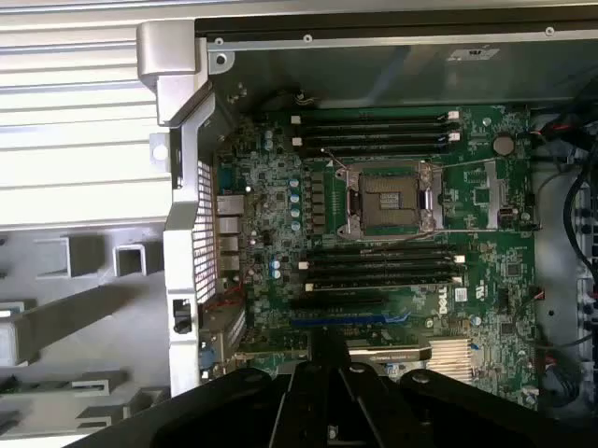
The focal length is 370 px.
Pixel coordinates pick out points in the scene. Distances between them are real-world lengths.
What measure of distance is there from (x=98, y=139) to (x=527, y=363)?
1.603 feet

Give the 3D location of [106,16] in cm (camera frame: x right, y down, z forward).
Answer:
(-19.8, -21.8, 37.4)

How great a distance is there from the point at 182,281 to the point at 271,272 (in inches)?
6.17

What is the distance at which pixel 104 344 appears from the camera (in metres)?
0.373

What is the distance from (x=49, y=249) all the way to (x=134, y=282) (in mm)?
91

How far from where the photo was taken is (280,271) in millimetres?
359

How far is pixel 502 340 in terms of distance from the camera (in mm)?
362

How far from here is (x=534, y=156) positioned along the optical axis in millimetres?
372

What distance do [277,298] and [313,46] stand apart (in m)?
0.233

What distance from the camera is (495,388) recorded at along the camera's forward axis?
363 millimetres

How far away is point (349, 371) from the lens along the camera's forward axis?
10.7 cm

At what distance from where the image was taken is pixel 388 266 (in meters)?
0.357

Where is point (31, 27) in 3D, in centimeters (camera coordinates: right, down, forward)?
(-27.3, -20.5, 37.2)

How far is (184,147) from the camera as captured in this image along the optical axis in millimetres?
222

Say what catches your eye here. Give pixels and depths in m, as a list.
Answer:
- motherboard [486, 308]: 0.362 m
- open cpu socket [392, 201]: 0.355 m

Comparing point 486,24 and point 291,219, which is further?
point 291,219

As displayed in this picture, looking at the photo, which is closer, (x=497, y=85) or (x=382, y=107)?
(x=497, y=85)

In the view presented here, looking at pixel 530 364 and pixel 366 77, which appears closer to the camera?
pixel 366 77
